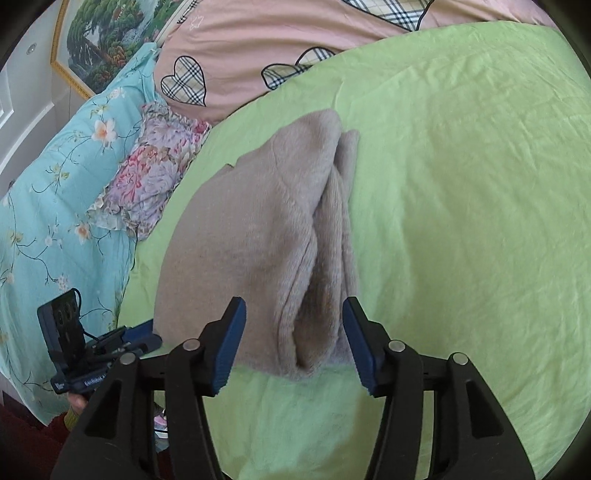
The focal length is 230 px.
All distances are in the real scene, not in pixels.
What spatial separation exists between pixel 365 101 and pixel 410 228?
23.4cm

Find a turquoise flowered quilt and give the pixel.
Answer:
(55, 192)

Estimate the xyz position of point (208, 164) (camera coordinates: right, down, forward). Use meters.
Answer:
(-0.207, -0.195, 0.508)

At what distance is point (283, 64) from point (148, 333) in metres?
0.59

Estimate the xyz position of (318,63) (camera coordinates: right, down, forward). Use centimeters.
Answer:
(5.7, -41.1, 39.5)

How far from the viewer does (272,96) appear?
473 mm

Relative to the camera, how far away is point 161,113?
595 mm

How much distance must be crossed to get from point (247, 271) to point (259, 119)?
41.5 centimetres

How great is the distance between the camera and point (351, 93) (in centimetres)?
30.8

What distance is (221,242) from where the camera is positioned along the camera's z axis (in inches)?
7.72

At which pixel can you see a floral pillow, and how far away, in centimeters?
(155, 166), 57.7 centimeters

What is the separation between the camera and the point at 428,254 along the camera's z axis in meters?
0.15

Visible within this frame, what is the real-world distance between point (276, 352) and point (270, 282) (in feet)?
0.15

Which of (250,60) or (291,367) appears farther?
(250,60)

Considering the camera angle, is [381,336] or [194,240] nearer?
[381,336]

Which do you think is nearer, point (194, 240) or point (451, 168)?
point (451, 168)

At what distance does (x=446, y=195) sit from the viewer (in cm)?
15.7

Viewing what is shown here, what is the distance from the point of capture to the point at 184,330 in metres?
0.19

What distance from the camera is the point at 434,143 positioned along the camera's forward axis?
0.19 metres
